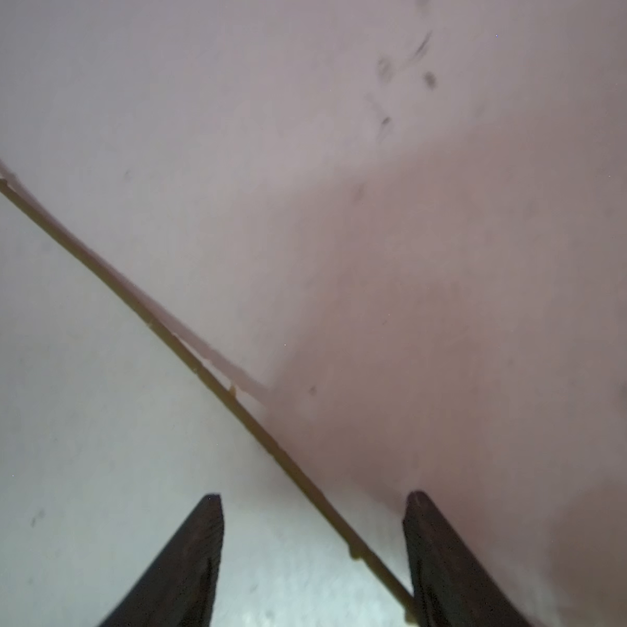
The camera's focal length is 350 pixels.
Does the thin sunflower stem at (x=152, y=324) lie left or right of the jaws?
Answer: left
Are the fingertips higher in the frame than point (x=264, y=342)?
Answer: no
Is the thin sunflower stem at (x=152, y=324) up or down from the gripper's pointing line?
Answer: up
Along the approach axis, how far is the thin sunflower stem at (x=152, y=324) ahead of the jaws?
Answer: roughly 0.058 m
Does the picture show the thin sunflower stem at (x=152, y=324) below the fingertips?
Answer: no
